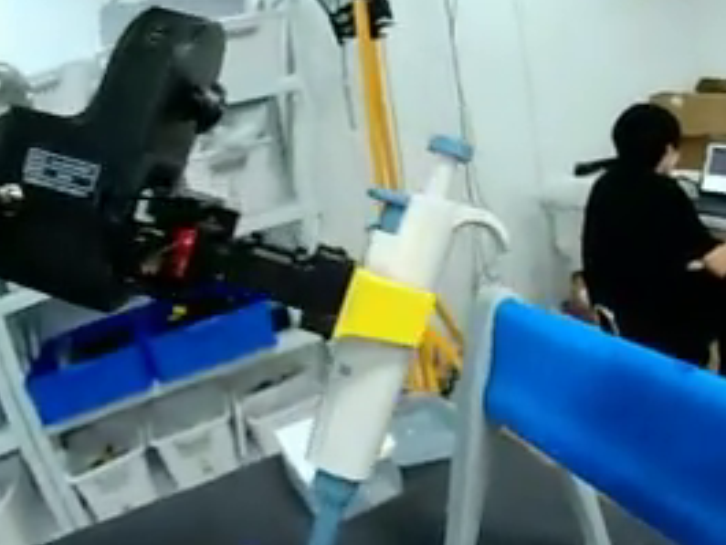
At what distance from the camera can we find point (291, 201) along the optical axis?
223.4cm

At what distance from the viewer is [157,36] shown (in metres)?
0.188

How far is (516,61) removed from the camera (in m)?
2.678

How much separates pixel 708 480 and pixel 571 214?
2.413m

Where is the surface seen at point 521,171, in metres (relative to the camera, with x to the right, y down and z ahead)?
(0.767, -0.516, 2.767)

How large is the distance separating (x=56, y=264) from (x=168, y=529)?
533 millimetres

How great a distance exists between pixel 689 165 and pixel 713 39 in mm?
1233

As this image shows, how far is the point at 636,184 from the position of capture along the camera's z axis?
1.503 meters

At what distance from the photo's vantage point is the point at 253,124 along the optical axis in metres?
1.683

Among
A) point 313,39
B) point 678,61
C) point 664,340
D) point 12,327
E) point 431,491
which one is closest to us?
point 431,491

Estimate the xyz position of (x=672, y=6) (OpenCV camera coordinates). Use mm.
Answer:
(1824, -1765, 2999)

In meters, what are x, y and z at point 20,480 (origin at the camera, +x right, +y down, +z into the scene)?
(-1.292, 0.680, 1.754)

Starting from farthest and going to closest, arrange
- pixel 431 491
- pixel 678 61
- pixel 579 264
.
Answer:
1. pixel 678 61
2. pixel 579 264
3. pixel 431 491

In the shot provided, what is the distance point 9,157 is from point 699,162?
10.836ft

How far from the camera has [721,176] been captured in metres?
1.827

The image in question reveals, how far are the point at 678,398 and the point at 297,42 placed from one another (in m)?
1.903

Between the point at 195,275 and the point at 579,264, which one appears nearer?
the point at 195,275

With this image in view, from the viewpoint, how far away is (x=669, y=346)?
1.521 m

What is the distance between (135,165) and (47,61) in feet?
7.448

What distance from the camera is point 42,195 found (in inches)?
7.24

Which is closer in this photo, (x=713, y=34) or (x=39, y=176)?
(x=39, y=176)

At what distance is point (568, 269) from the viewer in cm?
286.3

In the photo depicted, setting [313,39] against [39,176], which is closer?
[39,176]
